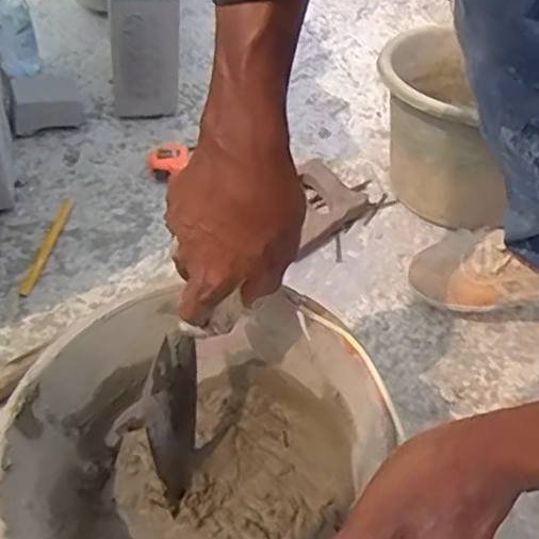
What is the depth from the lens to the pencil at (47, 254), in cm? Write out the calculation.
Opposite edges: (71, 200), (21, 297)
Real size across the view: about 14.4 cm
Size in the image = sqrt((71 - 21)^2 + (297 - 200)^2) = 109 px
Focal length: about 660 px
Distance from the camera = focal length * real size / size in the image = 660 * 14.4 / 109 = 87.2 cm
